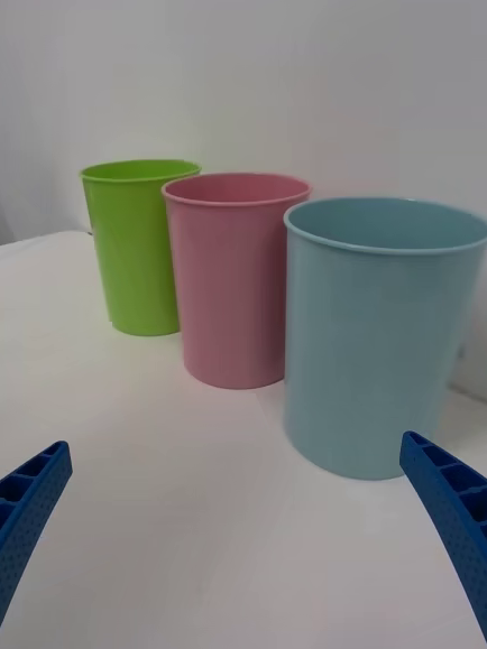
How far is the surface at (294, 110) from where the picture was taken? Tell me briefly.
Roughly 21.5 inches.
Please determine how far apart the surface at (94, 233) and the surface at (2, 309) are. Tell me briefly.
Around 9.8 inches, point to point.
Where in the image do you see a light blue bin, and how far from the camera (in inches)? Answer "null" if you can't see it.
(380, 333), 13.1 inches
